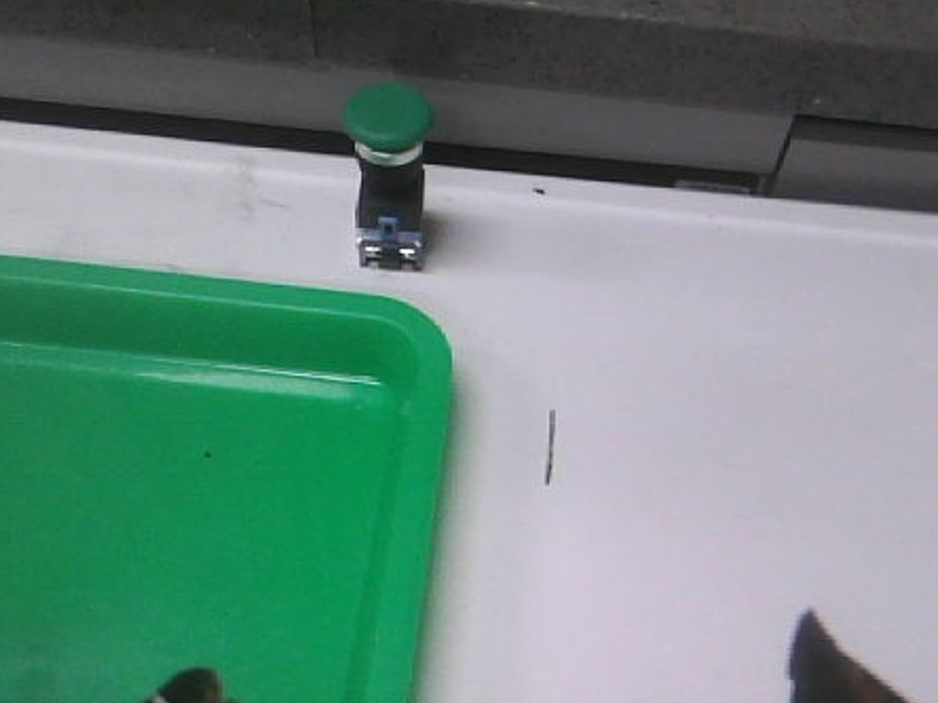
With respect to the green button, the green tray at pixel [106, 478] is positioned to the left in the frame.
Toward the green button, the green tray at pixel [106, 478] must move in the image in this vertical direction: up.
